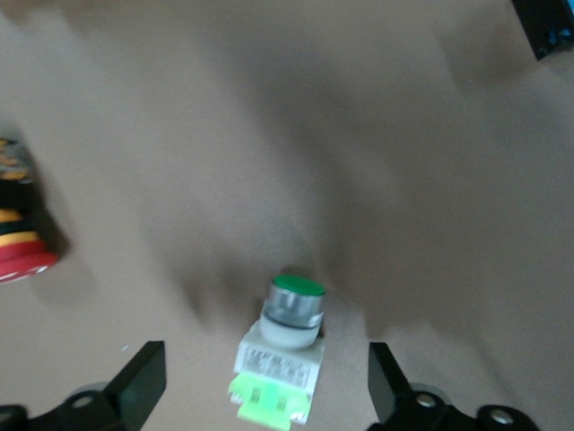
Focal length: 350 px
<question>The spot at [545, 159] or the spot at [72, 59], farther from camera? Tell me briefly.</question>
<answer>Looks like the spot at [72, 59].</answer>
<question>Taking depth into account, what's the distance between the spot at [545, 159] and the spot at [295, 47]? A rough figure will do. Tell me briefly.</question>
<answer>approx 12 cm</answer>
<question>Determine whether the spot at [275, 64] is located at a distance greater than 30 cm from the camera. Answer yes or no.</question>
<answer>No.</answer>
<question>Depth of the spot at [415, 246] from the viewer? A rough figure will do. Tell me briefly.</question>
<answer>Roughly 16 cm from the viewpoint.</answer>
